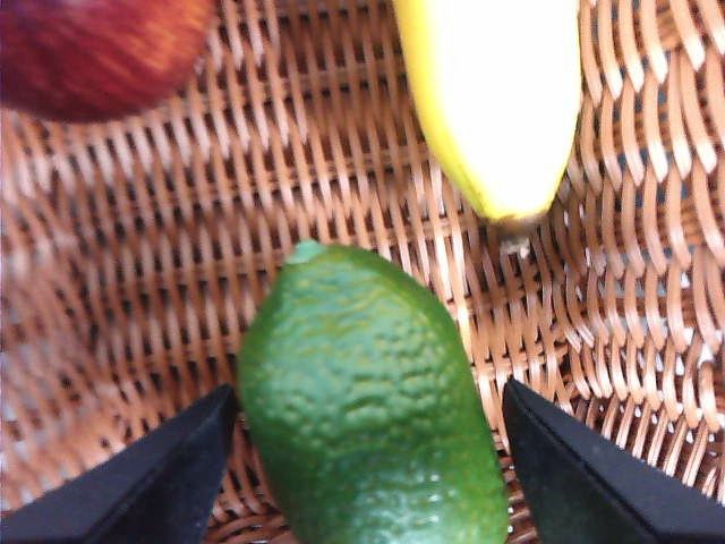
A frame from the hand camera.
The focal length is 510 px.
Question: Should the brown wicker basket at (152, 223) go left or right, in this view, to end up in line with the gripper?
Answer: right

Question: what move in the camera's directions, left/right, up/down and forward/back, gets the banana at (492, 65) to where the brown wicker basket at (152, 223) is?
Answer: 0.088 m to the left; 0.030 m down; 0.038 m forward

